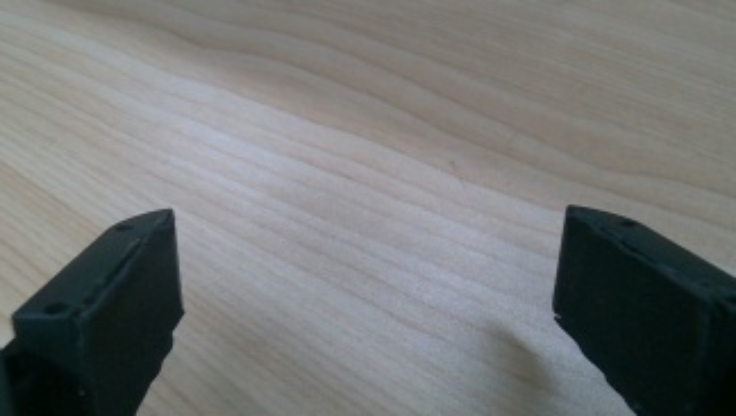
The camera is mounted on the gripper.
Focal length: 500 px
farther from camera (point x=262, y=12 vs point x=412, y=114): Point x=262, y=12.
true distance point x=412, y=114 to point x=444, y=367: 0.075 metres.
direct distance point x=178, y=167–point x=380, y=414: 0.085 metres.
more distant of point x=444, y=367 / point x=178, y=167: Point x=178, y=167.
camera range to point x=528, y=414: 0.107 metres.
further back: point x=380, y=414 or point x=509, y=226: Point x=509, y=226.
